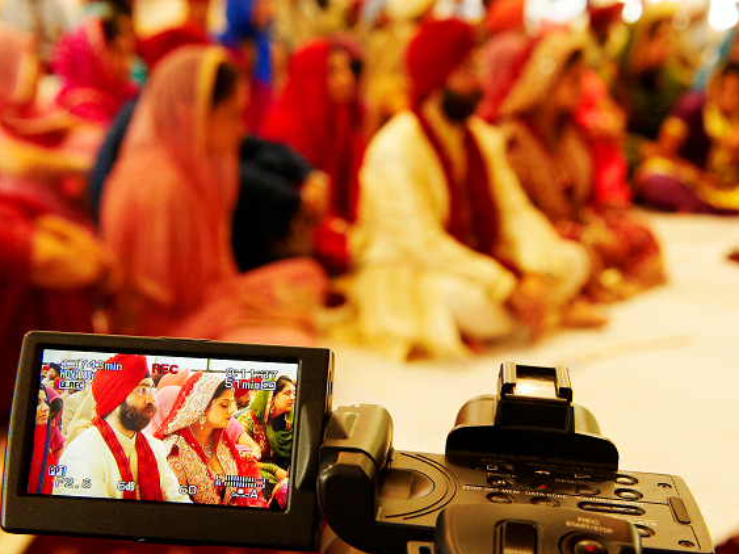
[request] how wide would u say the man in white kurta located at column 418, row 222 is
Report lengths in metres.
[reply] 0.54
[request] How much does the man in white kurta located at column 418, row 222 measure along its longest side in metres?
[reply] 0.95
